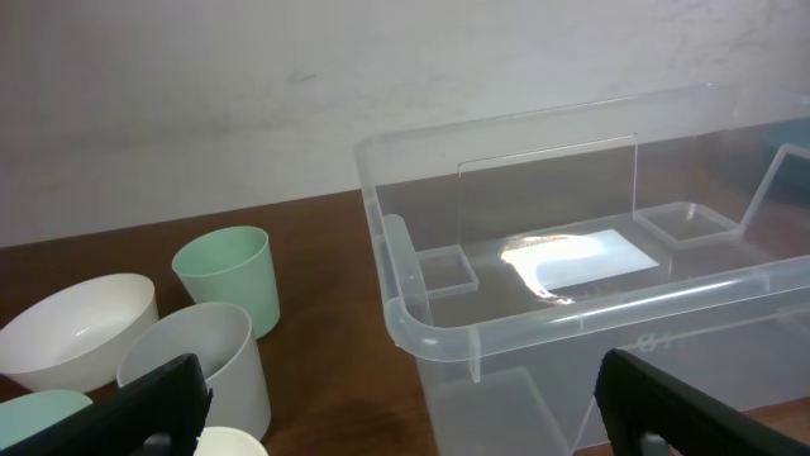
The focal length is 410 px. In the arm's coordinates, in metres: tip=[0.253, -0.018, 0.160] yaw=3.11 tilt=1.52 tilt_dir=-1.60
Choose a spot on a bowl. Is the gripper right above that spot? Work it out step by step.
Bowl: pixel (66, 341)
Spot straight below the gripper: below the image
Error right in the image ≈ -0.330 m
Error up in the image ≈ 0.209 m
Image right, in the arm's axes = (cos(yaw), sin(yaw)) = (cos(3.11), sin(3.11)) = (-1.000, 0.032)
Image up, in the arm's axes = (-sin(yaw), cos(yaw)) = (-0.032, -1.000)
Move = error right × image right + error up × image up = -0.330 × (-1.000, 0.032) + 0.209 × (-0.032, -1.000) = (0.323, -0.220) m
Target = tip + move = (0.253, -0.018) + (0.323, -0.220) = (0.576, -0.238) m
Length of the move = √(0.323² + (-0.220)²) = 0.391 m
Lined up (within 0.02 m)? 0.391 ≥ 0.02, so no
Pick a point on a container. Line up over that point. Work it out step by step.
Container: pixel (589, 228)
Spot straight below the gripper: below the image
Error right in the image ≈ 0.186 m
Error up in the image ≈ 0.328 m
Image right, in the arm's axes = (cos(yaw), sin(yaw)) = (cos(3.11), sin(3.11)) = (-1.000, 0.032)
Image up, in the arm's axes = (-sin(yaw), cos(yaw)) = (-0.032, -1.000)
Move = error right × image right + error up × image up = 0.186 × (-1.000, 0.032) + 0.328 × (-0.032, -1.000) = (-0.196, -0.322) m
Target = tip + move = (0.253, -0.018) + (-0.196, -0.322) = (0.057, -0.340) m
Length of the move = √((-0.196)² + (-0.322)²) = 0.377 m
Already lined up (within 0.02 m)? 0.377 ≥ 0.02, so no
